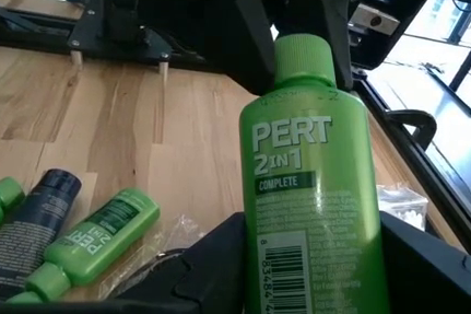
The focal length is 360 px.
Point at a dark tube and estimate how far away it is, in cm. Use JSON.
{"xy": [28, 229], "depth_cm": 24.6}
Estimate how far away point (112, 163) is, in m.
0.338
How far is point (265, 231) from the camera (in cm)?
8.9
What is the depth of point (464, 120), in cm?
265.3
